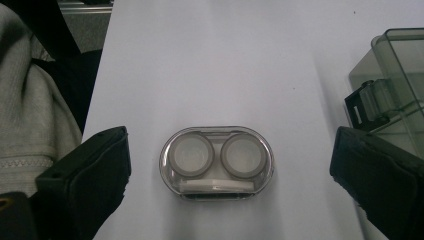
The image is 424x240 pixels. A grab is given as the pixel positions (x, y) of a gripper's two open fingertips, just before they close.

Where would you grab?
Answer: [[215, 119], [216, 221]]

